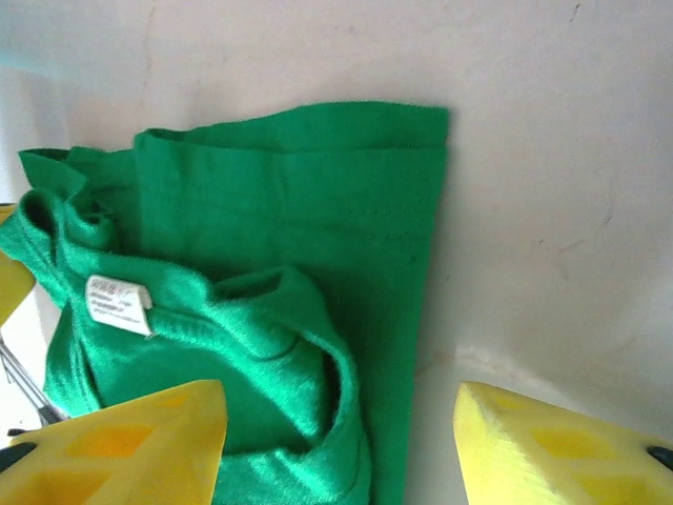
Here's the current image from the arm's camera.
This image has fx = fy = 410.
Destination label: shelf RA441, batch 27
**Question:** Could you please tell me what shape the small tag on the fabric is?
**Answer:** Roughly rectangular

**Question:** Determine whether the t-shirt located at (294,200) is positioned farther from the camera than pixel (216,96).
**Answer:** nope

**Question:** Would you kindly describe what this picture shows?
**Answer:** A green piece of clothing with a small white tag lies partly folded on a pale, marked surface, with yellow gripper fingers at the bottom edge.

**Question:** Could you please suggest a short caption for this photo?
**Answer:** A crumpled garment lies on a pale surface in front of a robot gripper.

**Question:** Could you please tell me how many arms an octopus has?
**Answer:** Eight arms

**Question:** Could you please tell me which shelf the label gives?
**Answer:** Shelf RA441

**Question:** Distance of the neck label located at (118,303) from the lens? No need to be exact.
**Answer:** approximately 146 mm

